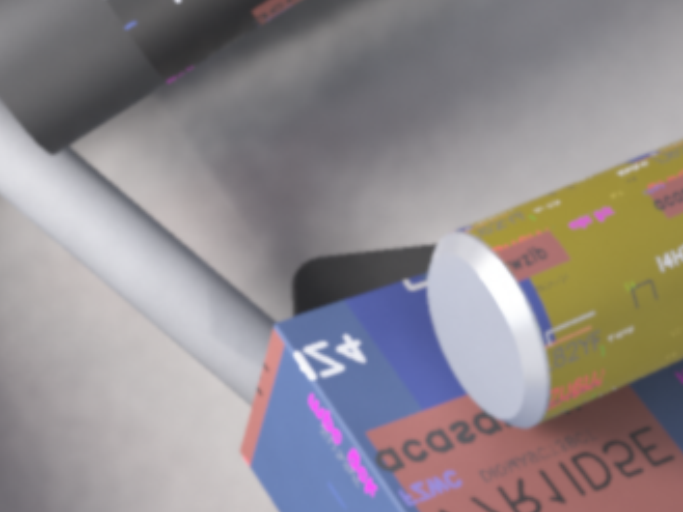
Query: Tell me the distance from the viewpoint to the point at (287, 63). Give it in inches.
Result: 28.7 inches
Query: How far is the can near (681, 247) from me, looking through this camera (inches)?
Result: 19.7 inches
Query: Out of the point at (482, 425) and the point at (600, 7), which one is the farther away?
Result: The point at (600, 7)
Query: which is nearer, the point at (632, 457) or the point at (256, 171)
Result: The point at (632, 457)
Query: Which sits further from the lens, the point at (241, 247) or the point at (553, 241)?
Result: The point at (241, 247)
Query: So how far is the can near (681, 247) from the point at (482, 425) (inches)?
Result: 2.8 inches
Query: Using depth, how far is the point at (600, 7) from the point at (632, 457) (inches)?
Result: 9.6 inches
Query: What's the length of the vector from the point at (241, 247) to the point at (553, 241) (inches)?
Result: 8.9 inches
